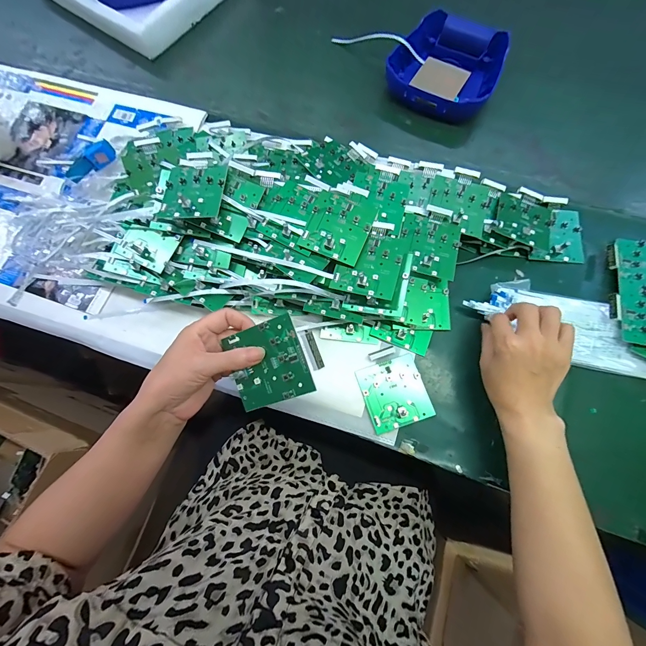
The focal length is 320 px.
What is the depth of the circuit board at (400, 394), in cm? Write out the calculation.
Edges: (383, 361), (406, 425)
True size ≈ 8.4 cm
Apparent size = sqrt((406 - 383)^2 + (425 - 361)^2) = 68 px
Depth = focal length * true size / apparent size = 320 * 8.4 / 68 = 39.5 cm
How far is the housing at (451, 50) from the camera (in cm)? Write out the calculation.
Edges: (391, 51), (496, 86)
True size ≈ 18.0 cm
Apparent size = sqrt((496 - 391)^2 + (86 - 51)^2) = 111 px
Depth = focal length * true size / apparent size = 320 * 18.0 / 111 = 51.9 cm
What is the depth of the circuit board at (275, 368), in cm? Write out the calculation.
Edges: (254, 325), (282, 401)
True size ≈ 7.6 cm
Apparent size = sqrt((282 - 254)^2 + (401 - 325)^2) = 81 px
Depth = focal length * true size / apparent size = 320 * 7.6 / 81 = 30.0 cm
